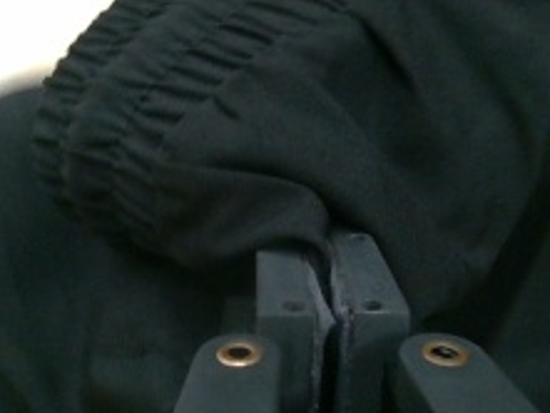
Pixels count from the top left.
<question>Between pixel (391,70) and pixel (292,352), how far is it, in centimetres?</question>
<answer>about 7.5 cm</answer>
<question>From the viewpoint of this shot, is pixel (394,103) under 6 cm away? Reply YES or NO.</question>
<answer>NO</answer>
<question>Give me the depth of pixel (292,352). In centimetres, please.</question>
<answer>about 7.9 cm</answer>
